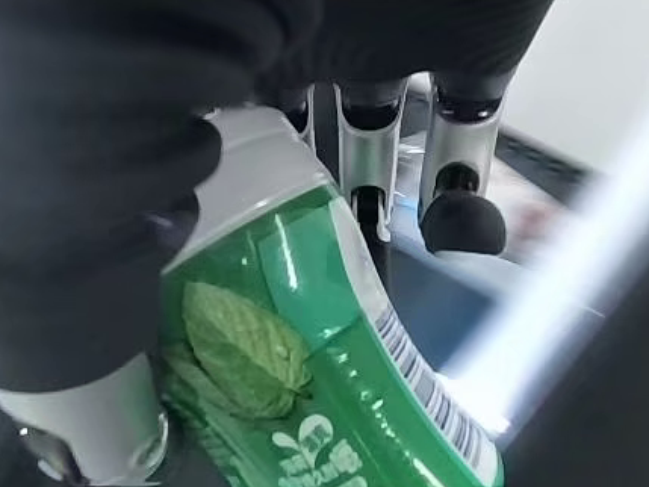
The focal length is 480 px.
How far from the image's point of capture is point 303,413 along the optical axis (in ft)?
0.321

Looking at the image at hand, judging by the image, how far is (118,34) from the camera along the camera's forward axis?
0.170 ft

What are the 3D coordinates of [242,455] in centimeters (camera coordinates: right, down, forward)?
(-1.7, 4.5, 9.8)

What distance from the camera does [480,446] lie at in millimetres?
110

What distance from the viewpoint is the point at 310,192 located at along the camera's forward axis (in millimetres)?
93

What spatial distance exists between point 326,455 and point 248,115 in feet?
0.236

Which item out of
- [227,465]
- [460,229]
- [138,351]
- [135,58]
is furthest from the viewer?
[460,229]

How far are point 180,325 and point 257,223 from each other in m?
0.024

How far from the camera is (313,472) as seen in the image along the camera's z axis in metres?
0.100

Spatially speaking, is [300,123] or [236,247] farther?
[300,123]

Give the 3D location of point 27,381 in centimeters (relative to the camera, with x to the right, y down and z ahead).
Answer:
(-4.6, 2.2, 7.4)

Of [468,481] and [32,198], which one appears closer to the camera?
[32,198]

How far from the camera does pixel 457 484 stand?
10.6cm

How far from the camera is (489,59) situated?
3.37 inches

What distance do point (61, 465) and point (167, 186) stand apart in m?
0.057

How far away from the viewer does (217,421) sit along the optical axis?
0.316 feet

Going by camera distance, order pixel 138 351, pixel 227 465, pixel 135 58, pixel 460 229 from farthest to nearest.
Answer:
1. pixel 460 229
2. pixel 227 465
3. pixel 138 351
4. pixel 135 58

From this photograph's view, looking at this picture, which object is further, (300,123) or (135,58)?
(300,123)

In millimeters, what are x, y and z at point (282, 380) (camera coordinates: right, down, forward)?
(-9, 28, 95)

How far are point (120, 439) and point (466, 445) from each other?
0.074 m

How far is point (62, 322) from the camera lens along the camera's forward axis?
0.071 meters

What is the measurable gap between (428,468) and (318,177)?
6.9cm
